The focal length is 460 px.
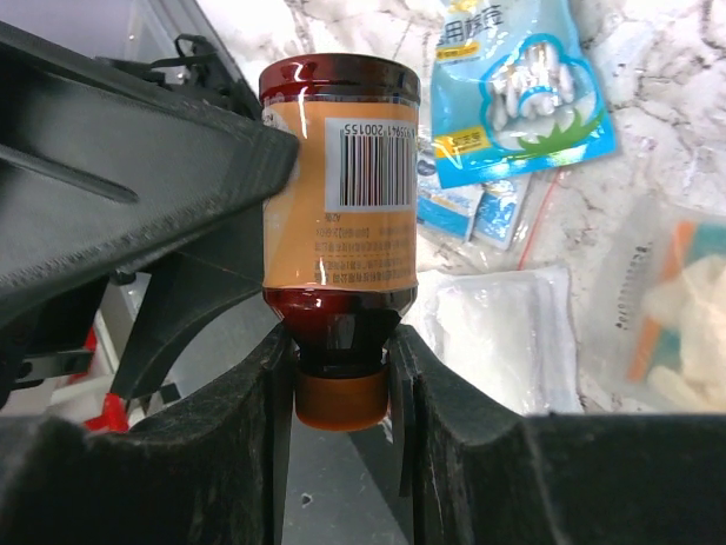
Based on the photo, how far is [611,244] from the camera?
222mm

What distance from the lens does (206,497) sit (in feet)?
0.198

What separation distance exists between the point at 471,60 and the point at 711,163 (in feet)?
0.389

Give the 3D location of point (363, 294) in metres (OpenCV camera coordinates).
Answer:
(0.000, 0.006, 0.117)

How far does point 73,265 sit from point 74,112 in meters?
0.034

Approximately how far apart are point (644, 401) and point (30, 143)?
0.841 feet

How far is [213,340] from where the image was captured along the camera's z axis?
595 mm

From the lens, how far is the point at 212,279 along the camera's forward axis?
0.176m

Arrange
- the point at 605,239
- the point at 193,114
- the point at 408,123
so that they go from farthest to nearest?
the point at 605,239 → the point at 408,123 → the point at 193,114

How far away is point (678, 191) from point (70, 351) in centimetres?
26.0

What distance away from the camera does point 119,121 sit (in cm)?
9.9

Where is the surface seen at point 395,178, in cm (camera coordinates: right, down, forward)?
(0.8, -2.4, 11.8)

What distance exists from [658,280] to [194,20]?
20.02 inches

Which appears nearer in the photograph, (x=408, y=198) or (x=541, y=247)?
(x=408, y=198)

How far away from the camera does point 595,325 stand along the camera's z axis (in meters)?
0.234

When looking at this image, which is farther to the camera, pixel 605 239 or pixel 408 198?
pixel 605 239

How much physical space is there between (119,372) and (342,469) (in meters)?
0.291

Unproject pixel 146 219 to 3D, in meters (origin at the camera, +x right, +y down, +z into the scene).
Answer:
(-0.045, -0.011, 0.097)

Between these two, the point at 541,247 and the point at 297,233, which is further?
the point at 541,247

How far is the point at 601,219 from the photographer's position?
0.740 feet

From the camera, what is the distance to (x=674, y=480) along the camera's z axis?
0.031 m

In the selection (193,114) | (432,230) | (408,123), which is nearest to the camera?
(193,114)

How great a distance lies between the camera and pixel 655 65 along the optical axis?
0.198 meters
